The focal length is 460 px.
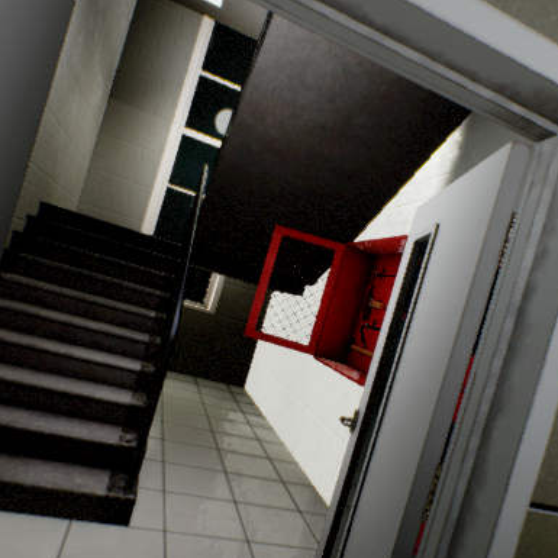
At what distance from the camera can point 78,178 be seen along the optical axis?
6.31 metres

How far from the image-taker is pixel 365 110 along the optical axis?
135 inches

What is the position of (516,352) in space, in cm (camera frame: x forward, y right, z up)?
(117, 63, -20)

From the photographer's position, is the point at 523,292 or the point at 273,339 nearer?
the point at 523,292

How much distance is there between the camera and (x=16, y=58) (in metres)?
1.19

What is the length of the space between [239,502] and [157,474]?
632 mm

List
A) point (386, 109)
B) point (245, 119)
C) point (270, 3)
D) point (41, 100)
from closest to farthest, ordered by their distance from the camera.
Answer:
point (270, 3) → point (41, 100) → point (386, 109) → point (245, 119)

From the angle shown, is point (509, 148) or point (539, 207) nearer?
point (539, 207)

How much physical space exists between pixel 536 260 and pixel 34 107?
4.63ft

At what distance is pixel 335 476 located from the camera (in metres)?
3.58

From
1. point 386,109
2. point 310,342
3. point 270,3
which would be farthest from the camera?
point 310,342

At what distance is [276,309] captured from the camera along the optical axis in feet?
22.4

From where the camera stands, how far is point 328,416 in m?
4.04

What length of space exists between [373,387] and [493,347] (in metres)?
0.94

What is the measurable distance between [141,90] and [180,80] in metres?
0.57

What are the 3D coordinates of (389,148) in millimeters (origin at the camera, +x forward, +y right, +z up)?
(3673, 874, 1007)

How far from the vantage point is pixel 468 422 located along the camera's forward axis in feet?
3.99

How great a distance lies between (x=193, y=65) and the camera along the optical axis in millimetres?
6993

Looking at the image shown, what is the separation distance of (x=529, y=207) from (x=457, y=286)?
0.31 metres

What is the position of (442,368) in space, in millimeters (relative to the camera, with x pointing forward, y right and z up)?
(1351, 494, -273)

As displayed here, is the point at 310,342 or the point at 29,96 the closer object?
the point at 29,96

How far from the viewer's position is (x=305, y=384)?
4.81 metres

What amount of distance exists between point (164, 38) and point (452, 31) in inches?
269
